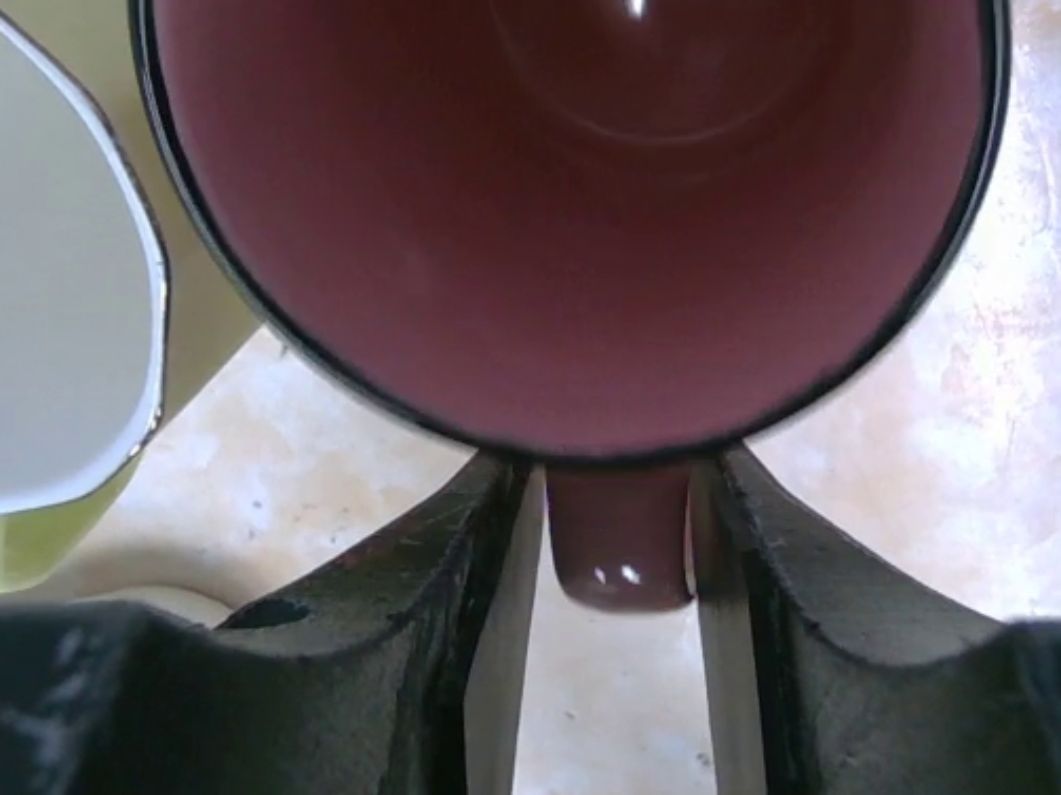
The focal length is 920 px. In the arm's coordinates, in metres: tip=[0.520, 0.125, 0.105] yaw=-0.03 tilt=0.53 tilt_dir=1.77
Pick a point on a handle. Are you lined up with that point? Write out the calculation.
Handle: at (619, 540)
Going straight down, the gripper lands at: (615, 427)
Gap right in the image ≈ 0.004 m
Gap up in the image ≈ -0.004 m
Image right, in the arm's axes = (cos(yaw), sin(yaw)) = (cos(-0.03), sin(-0.03)) = (1.000, -0.030)
Image up, in the arm's axes = (-sin(yaw), cos(yaw)) = (0.030, 1.000)
Move = gap right × image right + gap up × image up = 0.004 × (1.000, -0.030) + (-0.004) × (0.030, 1.000) = (0.004, -0.004) m
Goal = tip + move = (0.520, 0.125) + (0.004, -0.004) = (0.524, 0.121) m
Distance to move = √(0.004² + (-0.004)²) = 0.006 m
Lined up (within 0.02 m)? 0.006 < 0.02, so yes
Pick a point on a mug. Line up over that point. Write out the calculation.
Mug: at (568, 106)
Going straight down, the gripper lands at: (615, 427)
Gap right in the image ≈ -0.015 m
Gap up in the image ≈ 0.046 m
Image right, in the arm's axes = (cos(yaw), sin(yaw)) = (cos(-0.03), sin(-0.03)) = (1.000, -0.030)
Image up, in the arm's axes = (-sin(yaw), cos(yaw)) = (0.030, 1.000)
Move = gap right × image right + gap up × image up = -0.015 × (1.000, -0.030) + 0.046 × (0.030, 1.000) = (-0.014, 0.046) m
Goal = tip + move = (0.520, 0.125) + (-0.014, 0.046) = (0.506, 0.171) m
Distance to move = √((-0.014)² + 0.046²) = 0.048 m
Lined up before the move (within 0.02 m)? 0.048 ≥ 0.02, so no
